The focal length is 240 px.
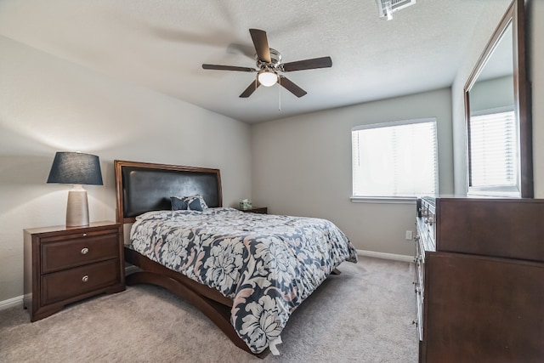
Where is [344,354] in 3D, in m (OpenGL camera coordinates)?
(0.47, -1.13, -1.54)

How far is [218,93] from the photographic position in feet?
11.0

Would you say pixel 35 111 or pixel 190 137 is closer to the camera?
pixel 35 111

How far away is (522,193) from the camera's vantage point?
1157mm

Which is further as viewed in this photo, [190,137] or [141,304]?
[190,137]

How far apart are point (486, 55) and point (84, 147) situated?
12.4 ft

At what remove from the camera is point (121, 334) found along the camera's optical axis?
69.0 inches

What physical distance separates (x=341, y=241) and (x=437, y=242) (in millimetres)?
1816

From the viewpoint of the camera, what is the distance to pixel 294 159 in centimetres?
443

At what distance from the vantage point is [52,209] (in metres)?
2.43

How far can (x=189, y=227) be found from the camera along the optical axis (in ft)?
7.45

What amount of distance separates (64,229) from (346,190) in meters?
3.60

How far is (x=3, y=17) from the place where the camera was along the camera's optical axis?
1905mm

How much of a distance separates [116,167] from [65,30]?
1431 millimetres

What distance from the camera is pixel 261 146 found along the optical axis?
16.0 feet

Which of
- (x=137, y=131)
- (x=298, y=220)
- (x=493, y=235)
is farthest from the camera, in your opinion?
(x=137, y=131)

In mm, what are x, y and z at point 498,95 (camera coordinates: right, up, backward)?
(1352, 512, -1404)

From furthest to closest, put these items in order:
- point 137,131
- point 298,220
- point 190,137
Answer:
point 190,137, point 137,131, point 298,220

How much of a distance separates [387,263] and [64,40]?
14.5 ft

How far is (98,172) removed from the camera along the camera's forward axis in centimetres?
241

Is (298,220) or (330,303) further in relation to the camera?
(298,220)

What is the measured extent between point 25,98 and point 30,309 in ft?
6.39

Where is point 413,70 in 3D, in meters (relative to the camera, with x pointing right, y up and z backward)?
(1.65, 1.28, -2.74)
